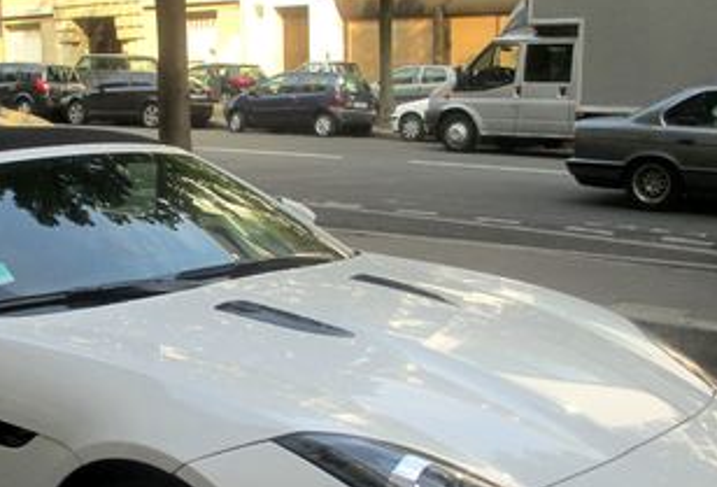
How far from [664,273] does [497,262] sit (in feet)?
4.20

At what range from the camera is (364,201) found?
14636 millimetres

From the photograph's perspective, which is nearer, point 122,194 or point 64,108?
point 122,194

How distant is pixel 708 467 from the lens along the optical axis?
2845 millimetres

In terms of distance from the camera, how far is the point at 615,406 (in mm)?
2929

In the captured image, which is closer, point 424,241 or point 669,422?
point 669,422

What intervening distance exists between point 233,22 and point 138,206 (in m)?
39.4

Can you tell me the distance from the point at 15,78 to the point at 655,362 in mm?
29160

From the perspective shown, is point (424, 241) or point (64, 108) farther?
point (64, 108)

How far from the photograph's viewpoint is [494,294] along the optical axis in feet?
12.3

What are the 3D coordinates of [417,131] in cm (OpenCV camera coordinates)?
(122, -234, 2504)

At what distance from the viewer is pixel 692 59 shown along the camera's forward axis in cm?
1834

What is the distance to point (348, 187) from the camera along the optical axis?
16025 millimetres

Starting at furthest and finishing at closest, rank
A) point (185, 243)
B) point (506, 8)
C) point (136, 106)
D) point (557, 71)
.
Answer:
point (506, 8) > point (136, 106) > point (557, 71) > point (185, 243)

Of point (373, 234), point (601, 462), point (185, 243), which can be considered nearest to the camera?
point (601, 462)

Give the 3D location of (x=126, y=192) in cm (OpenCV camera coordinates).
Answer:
(-73, -16, 371)

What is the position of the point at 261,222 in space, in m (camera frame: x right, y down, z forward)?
(-0.33, -0.07, 4.05)

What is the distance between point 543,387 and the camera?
2897 millimetres

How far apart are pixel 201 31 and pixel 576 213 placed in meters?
31.2

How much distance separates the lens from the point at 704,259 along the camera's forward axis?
10.9 meters

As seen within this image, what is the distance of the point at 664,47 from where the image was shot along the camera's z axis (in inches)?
733

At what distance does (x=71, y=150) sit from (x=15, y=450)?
1.32 m

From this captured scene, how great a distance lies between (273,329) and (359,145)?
20782mm
